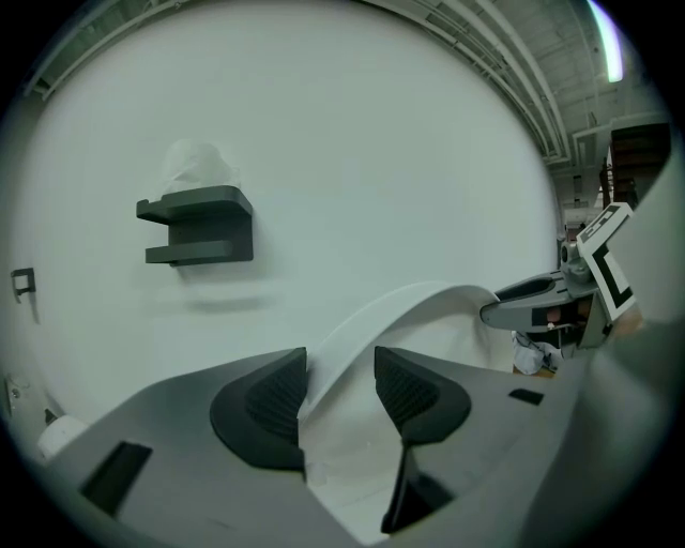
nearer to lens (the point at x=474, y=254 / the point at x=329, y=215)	The point at x=329, y=215.
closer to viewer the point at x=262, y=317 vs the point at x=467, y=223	The point at x=262, y=317.
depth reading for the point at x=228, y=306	25.9 cm.
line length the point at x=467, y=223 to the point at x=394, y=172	29.4 cm.
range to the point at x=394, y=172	33.2 cm.
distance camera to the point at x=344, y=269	31.6 cm.
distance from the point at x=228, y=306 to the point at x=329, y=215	25.5 cm.
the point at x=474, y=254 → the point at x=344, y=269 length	45.2 cm.
